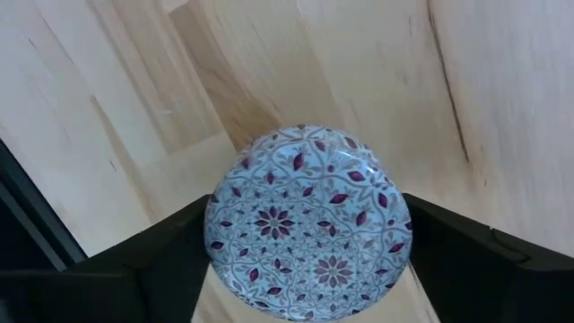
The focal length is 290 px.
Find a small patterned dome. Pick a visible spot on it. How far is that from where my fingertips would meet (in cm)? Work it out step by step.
Where the fingertips would meet: at (313, 209), depth ≈ 10.9 cm
Small patterned dome: at (308, 223), depth ≈ 8.0 cm
Ahead = object depth - fingertip depth = 8.0 - 10.9 = -2.9 cm
Right of the fingertips ≈ -0.4 cm
Down from the fingertips ≈ -0.1 cm
Straight-line distance = sqrt(ahead^2 + right^2 + down^2) = sqrt((-2.9)^2 + (-0.4)^2 + (-0.1)^2) = 2.9 cm
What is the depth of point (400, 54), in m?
0.10
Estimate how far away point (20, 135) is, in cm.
12.6
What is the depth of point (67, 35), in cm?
11.0
